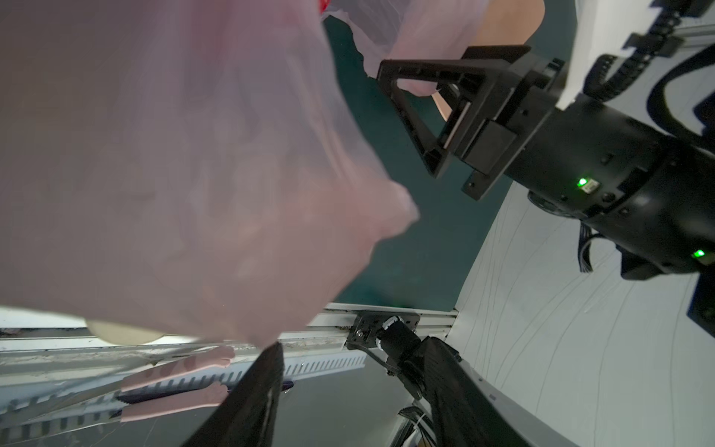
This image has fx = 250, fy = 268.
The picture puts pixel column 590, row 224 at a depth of 14 centimetres.
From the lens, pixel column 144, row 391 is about 26 centimetres away.
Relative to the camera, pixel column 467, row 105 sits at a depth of 15 centimetres.
